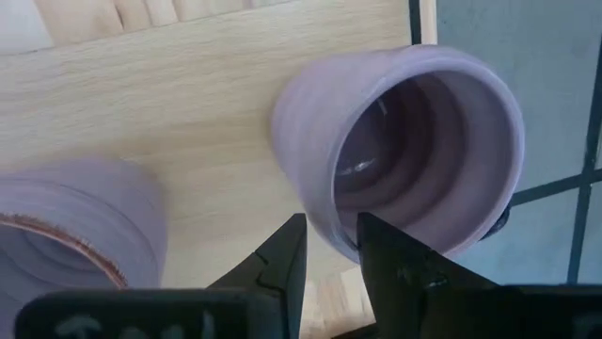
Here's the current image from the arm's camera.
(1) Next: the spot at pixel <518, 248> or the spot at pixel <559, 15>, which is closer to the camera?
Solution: the spot at pixel <559, 15>
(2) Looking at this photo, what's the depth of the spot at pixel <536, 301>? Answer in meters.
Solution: 0.035 metres
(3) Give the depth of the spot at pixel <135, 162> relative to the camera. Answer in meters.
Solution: 0.185 metres
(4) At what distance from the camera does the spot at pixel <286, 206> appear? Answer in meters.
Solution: 0.215 metres
